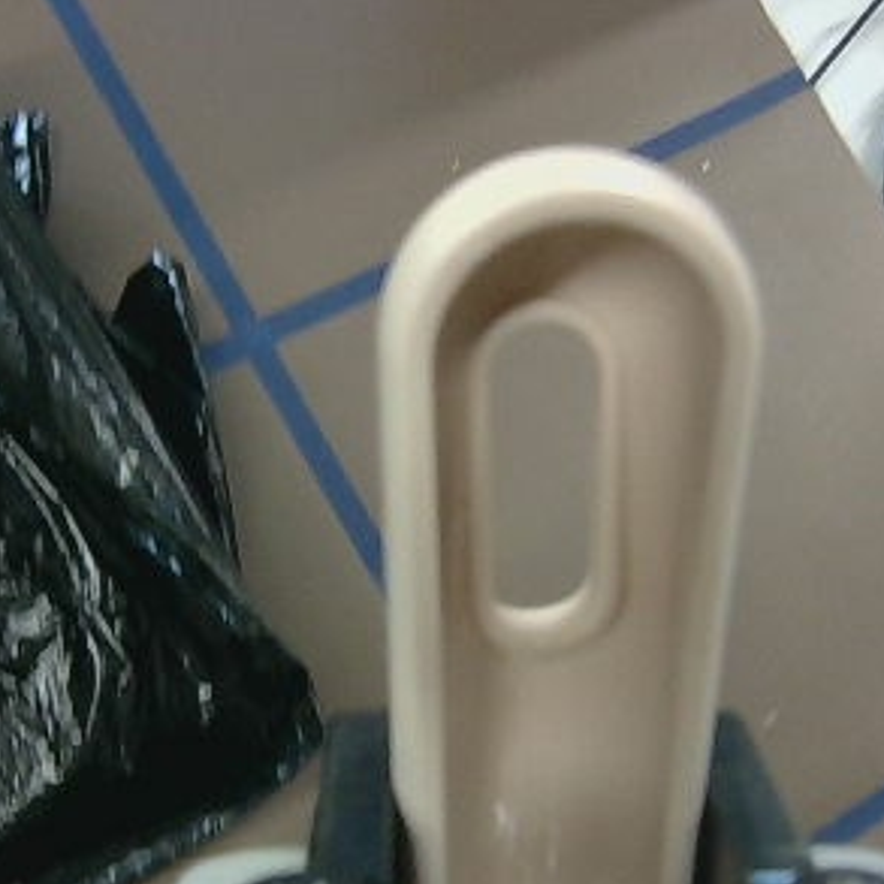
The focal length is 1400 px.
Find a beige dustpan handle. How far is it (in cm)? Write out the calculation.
Pixel: (547, 722)
Endpoints: (393, 675), (716, 675)
Span in pixels = 716 - 393 = 323 px
Physical span ~ 3.1 cm
Distance from the camera = focal length * physical span / span in pixels = 1400 * 3.1 / 323 = 13.4 cm
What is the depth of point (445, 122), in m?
0.501
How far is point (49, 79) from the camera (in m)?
0.470
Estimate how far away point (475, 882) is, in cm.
15.2
